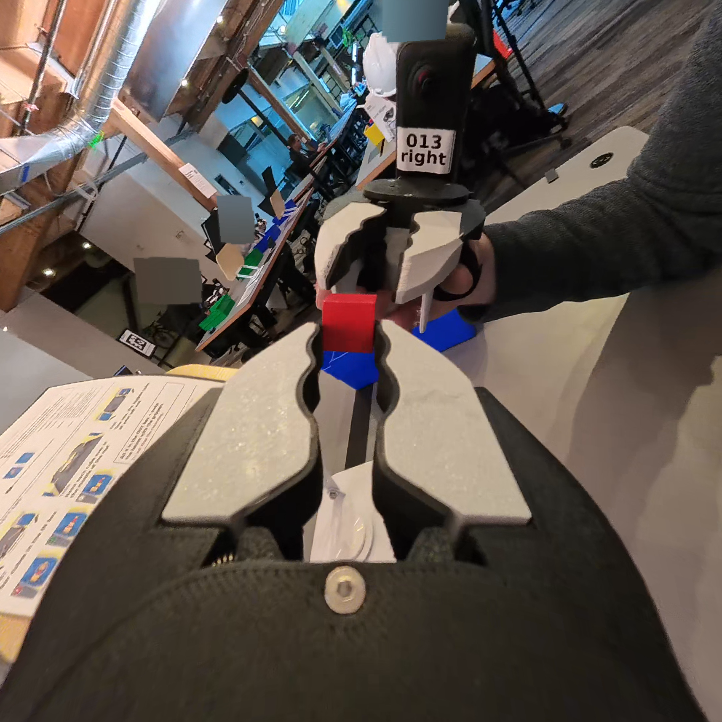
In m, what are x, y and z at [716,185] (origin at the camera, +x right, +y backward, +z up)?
(0.294, -0.291, 0.147)

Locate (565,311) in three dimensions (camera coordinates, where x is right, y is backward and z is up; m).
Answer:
(0.277, -0.474, 0.069)

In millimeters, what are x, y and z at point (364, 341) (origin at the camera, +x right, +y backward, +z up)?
(1, -133, 8)

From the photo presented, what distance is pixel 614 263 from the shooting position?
33.8 cm

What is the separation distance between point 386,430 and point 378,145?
2.340 meters

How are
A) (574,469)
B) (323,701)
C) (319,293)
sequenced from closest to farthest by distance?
(323,701), (319,293), (574,469)

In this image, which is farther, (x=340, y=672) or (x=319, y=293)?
(x=319, y=293)

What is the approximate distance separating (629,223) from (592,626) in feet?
1.298

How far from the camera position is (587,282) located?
1.129ft

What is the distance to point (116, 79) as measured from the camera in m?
3.101

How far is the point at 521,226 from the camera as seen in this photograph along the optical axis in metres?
0.322

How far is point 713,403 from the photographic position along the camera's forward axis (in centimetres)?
31.2

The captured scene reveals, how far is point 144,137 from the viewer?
371.0 cm

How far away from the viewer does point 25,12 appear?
9.162 ft

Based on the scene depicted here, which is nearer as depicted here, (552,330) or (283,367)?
(283,367)

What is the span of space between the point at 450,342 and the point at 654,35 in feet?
9.695

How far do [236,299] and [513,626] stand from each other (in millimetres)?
2950

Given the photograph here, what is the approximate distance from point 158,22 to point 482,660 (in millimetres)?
5101

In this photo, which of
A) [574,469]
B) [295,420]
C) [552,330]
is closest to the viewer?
[295,420]

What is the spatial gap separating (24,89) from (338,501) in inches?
184.45

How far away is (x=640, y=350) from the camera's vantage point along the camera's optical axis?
0.380 meters

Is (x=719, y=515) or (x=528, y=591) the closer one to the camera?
(x=528, y=591)

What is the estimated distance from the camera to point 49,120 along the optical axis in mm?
3688
